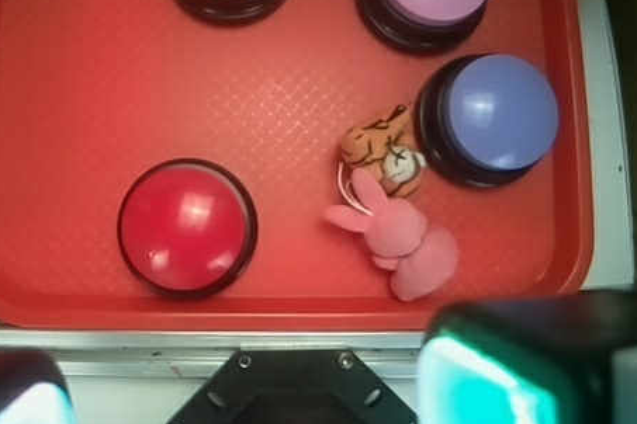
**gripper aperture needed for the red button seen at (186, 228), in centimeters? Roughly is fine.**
8 centimeters

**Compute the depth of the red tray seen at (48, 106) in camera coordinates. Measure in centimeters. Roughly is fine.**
30 centimeters

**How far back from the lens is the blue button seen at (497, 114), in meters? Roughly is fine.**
0.27 meters

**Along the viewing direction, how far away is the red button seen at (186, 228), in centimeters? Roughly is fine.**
26 centimeters

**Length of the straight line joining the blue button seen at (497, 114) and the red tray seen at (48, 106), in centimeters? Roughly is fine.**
28 centimeters

